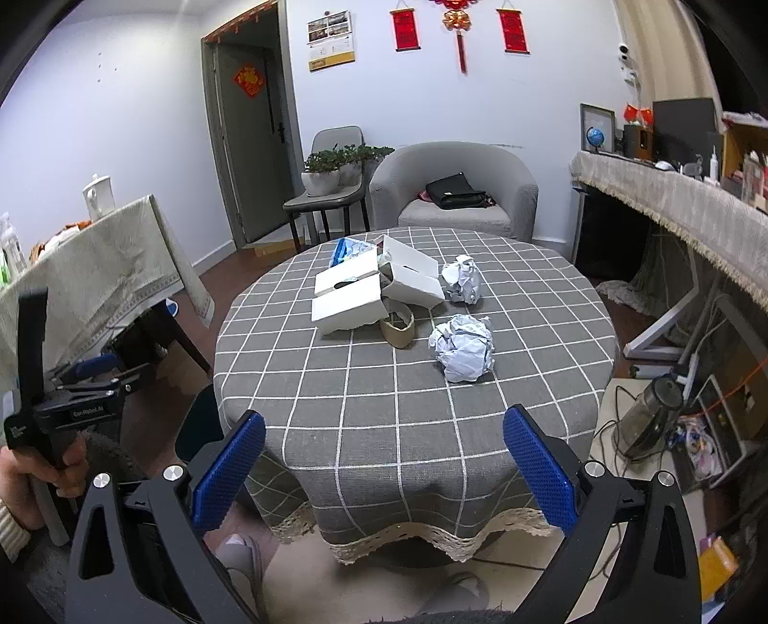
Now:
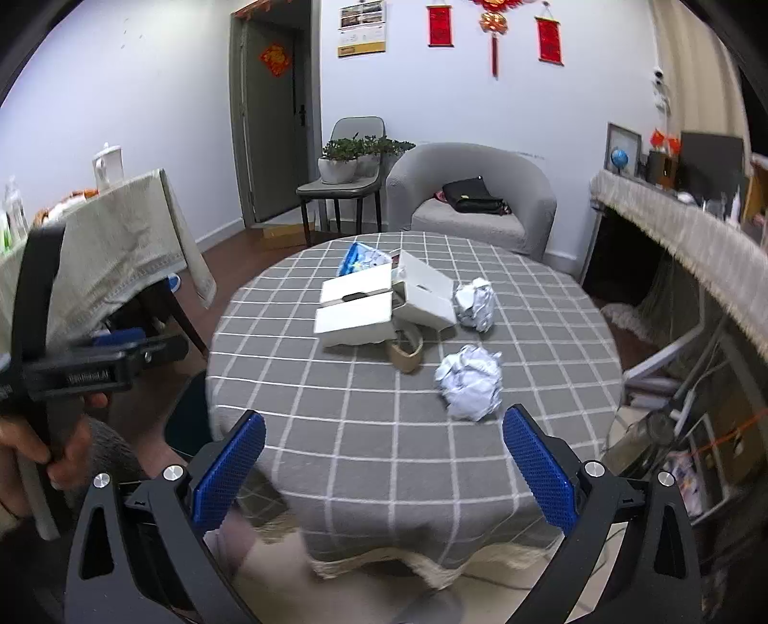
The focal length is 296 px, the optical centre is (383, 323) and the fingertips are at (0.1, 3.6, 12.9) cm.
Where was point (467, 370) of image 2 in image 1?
[458, 334]
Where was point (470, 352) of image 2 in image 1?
[459, 319]
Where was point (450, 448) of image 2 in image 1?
[450, 409]
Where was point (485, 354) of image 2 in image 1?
[474, 319]
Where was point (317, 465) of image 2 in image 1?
[324, 438]
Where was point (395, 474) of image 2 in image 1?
[399, 438]
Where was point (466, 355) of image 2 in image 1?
[456, 322]
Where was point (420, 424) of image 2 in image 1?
[419, 391]
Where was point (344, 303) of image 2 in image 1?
[337, 290]
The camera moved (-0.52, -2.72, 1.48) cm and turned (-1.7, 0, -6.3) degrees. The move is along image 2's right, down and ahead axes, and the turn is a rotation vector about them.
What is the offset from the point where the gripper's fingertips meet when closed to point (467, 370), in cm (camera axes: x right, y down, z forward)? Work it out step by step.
Match in image 1: (458, 334)
Lens distortion: small
With the camera's turn undone = (458, 334) rotated by (1.7, 0, 6.3) degrees = (457, 333)
Shift in y = 333 - 370 = -37 px
Pixels from centre = 333 - 323 = 10 px
Depth = (focal length · move down - pixels from centre · move ahead) / shift = (296 · (-2.72) - 10 · 1.48) / (-37) = (-805.12 - 14.8) / (-37) = -819.92 / (-37) = 22.2 cm
Right of the camera ≈ 6.5 cm
Down from the camera ≈ 3.7 cm
From the fingertips = (right, down, depth) - fingertips = (6.5, 3.7, 22.2) - (0.1, 3.6, 12.9) = (6.4, 0.1, 9.3) cm
Would the fingertips close on that exact spot? no
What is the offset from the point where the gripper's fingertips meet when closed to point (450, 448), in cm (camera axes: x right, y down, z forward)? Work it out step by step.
Match in image 1: (450, 409)
Lens distortion: too large to triangulate
Depth ≈ 19.4 cm
Right of the camera ≈ 4.7 cm
Down from the camera ≈ 8.9 cm
From the fingertips = (right, down, depth) - fingertips = (4.7, 8.9, 19.4) - (0.1, 3.6, 12.9) = (4.6, 5.3, 6.5) cm
Would the fingertips close on that exact spot? no
